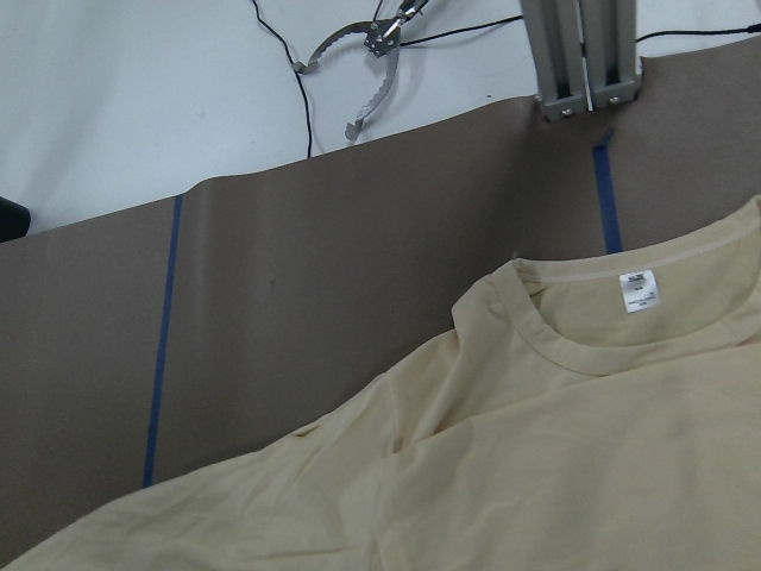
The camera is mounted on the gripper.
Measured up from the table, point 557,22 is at 0.101 meters.
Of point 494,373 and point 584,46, point 584,46 is higher.
